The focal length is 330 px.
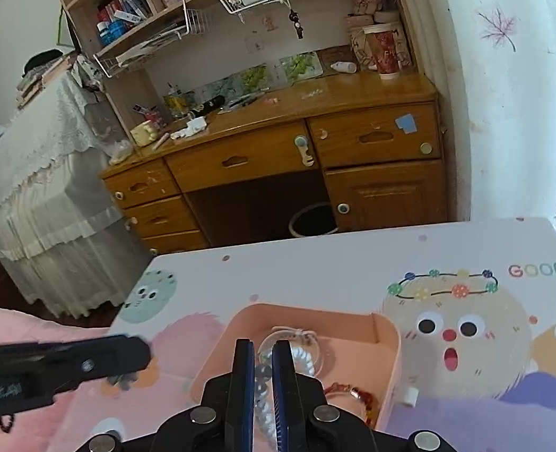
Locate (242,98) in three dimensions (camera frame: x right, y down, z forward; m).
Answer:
(-0.128, -0.483, 1.159)

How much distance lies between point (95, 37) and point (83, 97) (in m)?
0.289

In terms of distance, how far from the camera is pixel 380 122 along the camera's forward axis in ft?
2.542

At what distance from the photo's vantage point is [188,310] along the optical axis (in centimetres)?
43.5

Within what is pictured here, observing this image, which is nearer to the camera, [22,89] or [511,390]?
[511,390]

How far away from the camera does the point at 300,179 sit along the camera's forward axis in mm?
1287

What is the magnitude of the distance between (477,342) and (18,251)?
216.5 cm

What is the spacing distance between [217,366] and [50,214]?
1379 millimetres

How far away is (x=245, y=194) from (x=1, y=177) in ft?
5.027

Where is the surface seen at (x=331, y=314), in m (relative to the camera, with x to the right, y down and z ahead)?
(0.051, 0.083, 0.299)

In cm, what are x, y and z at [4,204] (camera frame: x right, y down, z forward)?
(-164.6, -20.5, 146.5)

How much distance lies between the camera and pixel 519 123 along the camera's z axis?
358 mm

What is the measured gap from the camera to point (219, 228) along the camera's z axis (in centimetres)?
127.5

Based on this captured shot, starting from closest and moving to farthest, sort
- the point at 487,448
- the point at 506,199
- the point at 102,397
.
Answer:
1. the point at 487,448
2. the point at 102,397
3. the point at 506,199

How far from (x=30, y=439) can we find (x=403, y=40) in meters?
1.566

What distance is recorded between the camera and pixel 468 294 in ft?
1.010

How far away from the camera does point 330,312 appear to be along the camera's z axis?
298mm

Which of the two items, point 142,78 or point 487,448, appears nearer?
point 487,448

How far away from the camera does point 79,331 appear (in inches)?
27.58

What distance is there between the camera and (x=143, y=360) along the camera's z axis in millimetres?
152

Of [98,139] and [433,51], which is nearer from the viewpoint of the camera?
[433,51]

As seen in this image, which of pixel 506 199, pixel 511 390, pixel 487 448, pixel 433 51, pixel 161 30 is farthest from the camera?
pixel 161 30

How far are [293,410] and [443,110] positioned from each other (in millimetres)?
826
